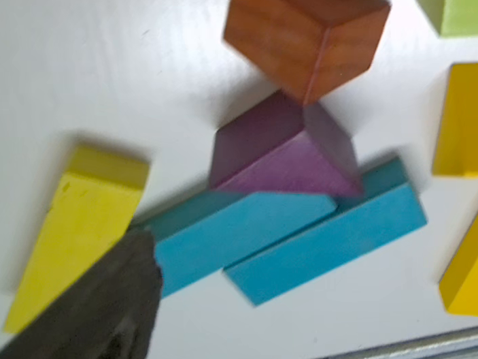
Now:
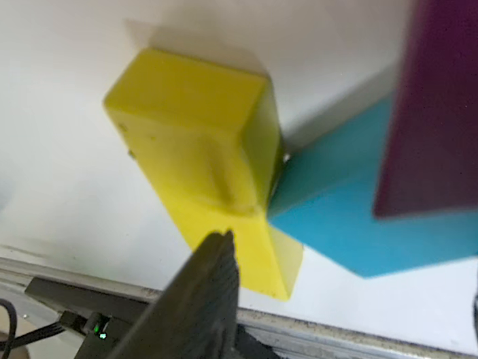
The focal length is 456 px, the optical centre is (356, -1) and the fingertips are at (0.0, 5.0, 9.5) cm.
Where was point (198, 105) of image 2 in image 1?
[118, 176]
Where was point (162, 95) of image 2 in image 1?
[97, 168]
